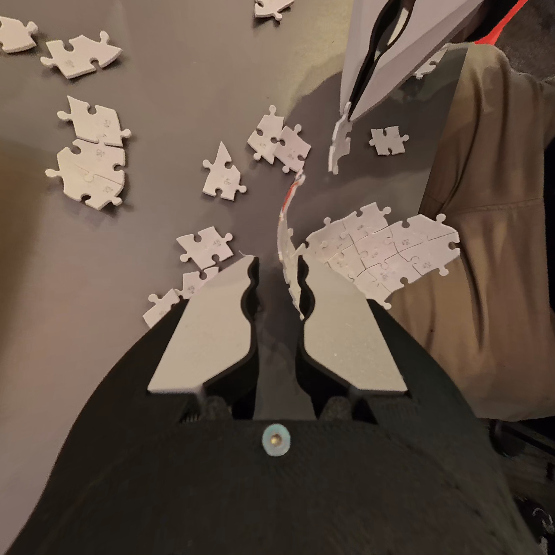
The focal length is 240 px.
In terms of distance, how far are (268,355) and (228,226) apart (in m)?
0.10

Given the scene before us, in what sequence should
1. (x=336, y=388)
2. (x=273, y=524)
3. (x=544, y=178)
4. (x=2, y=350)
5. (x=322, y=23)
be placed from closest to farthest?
(x=273, y=524) < (x=336, y=388) < (x=2, y=350) < (x=322, y=23) < (x=544, y=178)

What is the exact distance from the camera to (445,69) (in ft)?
0.78

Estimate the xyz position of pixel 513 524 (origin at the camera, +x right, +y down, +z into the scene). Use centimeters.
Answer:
(4.2, 4.4, 4.2)

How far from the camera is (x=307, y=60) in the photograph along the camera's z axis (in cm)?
20.1

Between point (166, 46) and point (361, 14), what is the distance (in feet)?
0.47

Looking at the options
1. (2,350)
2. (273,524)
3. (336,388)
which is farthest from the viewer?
(2,350)

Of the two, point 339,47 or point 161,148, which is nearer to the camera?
point 161,148

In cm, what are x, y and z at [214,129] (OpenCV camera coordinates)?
(-4.8, -11.3, 18.0)

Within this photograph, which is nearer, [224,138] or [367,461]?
[367,461]

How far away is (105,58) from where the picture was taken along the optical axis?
160 millimetres

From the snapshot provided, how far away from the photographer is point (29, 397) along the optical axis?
14.8 centimetres

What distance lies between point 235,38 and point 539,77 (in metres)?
2.13

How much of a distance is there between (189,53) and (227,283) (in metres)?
0.19

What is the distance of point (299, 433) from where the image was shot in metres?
0.05

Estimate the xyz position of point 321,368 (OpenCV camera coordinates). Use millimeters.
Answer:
(13, 26, 67)

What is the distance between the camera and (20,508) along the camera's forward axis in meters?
0.15

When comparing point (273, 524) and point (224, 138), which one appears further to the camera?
point (224, 138)

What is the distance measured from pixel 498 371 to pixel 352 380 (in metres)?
0.29

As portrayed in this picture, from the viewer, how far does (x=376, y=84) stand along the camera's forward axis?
12.2 cm

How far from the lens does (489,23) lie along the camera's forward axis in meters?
0.13

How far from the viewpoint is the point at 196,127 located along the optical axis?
0.581ft

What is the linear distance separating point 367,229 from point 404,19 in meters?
0.21
